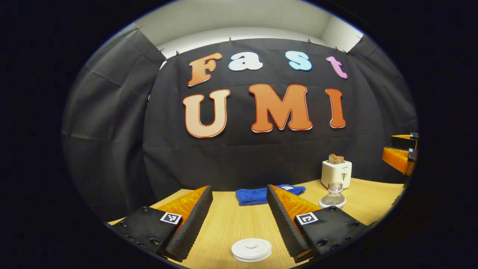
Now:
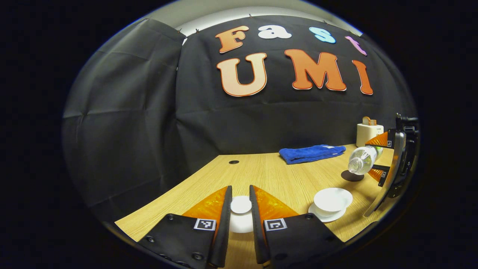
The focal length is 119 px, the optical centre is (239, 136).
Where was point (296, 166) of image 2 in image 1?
[247, 208]
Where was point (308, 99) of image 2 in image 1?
[268, 141]
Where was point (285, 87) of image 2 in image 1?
[244, 130]
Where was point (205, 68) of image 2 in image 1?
[173, 101]
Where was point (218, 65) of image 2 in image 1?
[184, 101]
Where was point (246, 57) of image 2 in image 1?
[210, 94]
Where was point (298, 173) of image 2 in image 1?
[246, 215]
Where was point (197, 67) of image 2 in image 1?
[166, 100]
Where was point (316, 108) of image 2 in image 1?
[275, 149]
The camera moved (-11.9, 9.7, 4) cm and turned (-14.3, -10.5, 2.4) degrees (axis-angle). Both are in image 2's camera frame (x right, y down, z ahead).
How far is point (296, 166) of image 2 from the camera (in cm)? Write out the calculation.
Match in image 1: (247, 208)
Lens distortion: too large to triangulate
Depth ~ 47.9 cm
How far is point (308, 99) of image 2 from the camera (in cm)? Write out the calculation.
Match in image 1: (268, 141)
Lens distortion: too large to triangulate
Depth ~ 57.0 cm
